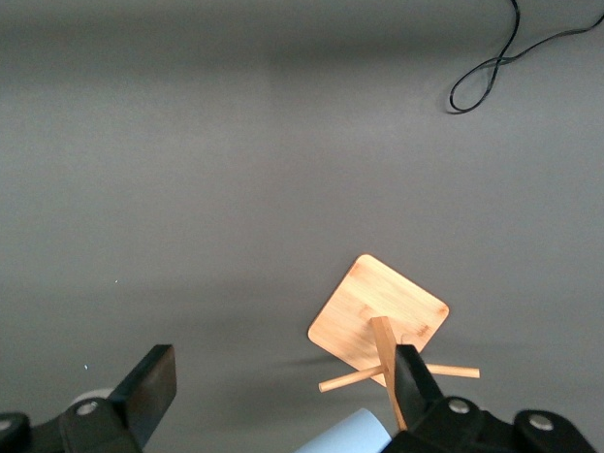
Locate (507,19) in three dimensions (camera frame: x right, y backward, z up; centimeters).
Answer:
(28.0, -50.6, 28.2)

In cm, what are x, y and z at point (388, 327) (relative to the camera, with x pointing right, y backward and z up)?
(12.2, -53.0, -14.3)

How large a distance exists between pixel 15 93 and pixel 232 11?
35.0cm

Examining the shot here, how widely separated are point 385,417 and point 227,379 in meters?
0.263

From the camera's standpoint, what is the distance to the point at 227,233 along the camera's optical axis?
572 mm

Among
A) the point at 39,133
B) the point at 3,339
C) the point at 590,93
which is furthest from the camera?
the point at 3,339

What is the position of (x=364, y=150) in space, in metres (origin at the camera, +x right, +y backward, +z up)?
(0.090, -0.542, 0.109)

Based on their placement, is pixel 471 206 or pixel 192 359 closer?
pixel 471 206

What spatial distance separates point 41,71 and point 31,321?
397 millimetres

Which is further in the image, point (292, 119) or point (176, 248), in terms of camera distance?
point (176, 248)

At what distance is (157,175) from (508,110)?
0.518 m

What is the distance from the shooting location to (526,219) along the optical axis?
543 mm

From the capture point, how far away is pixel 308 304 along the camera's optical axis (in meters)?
0.581

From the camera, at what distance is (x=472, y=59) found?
51.6cm

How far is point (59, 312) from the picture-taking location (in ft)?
1.996

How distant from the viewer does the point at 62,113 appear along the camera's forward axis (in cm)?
56.0

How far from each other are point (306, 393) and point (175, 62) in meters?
0.545

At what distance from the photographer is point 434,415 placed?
0.104 m

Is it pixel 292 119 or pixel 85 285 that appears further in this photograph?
pixel 85 285

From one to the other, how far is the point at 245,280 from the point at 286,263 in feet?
0.229

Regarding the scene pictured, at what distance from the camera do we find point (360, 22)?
20.39 inches

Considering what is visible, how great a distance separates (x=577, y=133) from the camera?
20.55 inches

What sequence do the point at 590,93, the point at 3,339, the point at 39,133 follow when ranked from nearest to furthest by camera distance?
1. the point at 590,93
2. the point at 39,133
3. the point at 3,339
